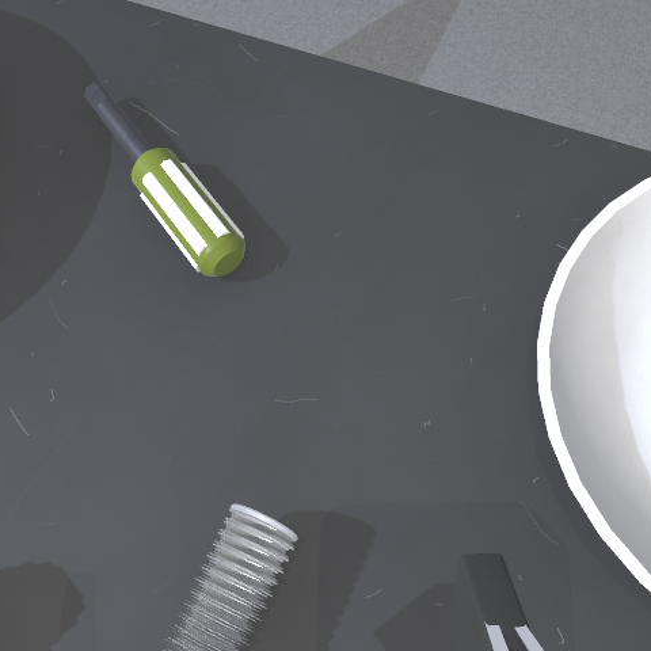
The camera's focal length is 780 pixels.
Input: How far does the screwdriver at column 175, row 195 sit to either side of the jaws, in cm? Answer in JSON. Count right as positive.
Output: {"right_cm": -1.3}
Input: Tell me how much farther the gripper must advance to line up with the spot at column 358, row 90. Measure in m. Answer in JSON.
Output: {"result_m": 0.191}
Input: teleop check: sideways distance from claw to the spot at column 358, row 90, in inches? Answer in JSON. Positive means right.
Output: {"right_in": 1.9}
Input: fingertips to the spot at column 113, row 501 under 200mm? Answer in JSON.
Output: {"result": true}
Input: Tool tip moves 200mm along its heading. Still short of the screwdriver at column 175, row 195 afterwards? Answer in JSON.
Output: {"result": false}
